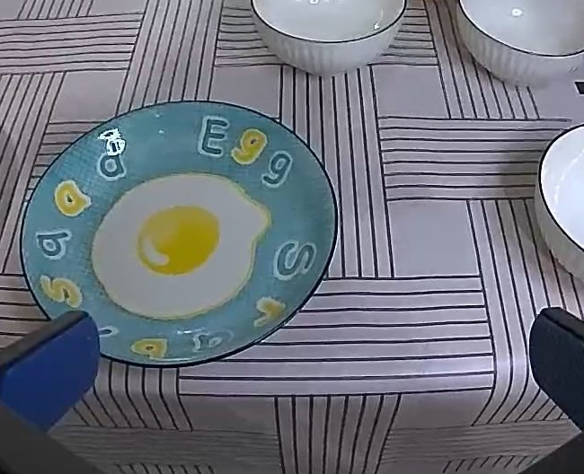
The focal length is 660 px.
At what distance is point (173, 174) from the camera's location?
1.478ft

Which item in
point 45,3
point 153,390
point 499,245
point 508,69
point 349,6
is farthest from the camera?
point 45,3

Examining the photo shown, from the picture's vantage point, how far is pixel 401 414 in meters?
0.392

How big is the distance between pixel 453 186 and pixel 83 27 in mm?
358

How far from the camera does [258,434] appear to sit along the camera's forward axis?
41.6cm

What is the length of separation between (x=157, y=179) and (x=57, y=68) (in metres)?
0.172

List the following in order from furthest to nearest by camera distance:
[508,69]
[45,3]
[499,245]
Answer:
[45,3] > [508,69] > [499,245]

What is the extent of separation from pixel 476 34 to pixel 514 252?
0.550ft

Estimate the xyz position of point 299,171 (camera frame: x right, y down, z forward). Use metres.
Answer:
(0.005, -0.042, 0.426)

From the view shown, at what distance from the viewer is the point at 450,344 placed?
379mm

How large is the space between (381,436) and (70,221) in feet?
0.812

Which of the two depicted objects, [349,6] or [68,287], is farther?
[349,6]

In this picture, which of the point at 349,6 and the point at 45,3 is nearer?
the point at 349,6

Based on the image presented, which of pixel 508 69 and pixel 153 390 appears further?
pixel 508 69

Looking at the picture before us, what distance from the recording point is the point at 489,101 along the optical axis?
495mm

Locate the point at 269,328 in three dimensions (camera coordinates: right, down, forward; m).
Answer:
(-0.012, 0.049, 0.355)

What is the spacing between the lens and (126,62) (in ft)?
1.743

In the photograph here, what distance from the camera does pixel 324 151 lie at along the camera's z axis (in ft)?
1.535

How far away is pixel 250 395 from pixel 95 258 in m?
0.133

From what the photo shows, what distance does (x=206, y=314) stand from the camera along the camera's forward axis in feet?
1.271

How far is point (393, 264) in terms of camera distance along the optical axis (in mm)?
414

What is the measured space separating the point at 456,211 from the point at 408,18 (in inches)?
8.39

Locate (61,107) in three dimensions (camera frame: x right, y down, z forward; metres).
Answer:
(-0.186, -0.101, 0.504)
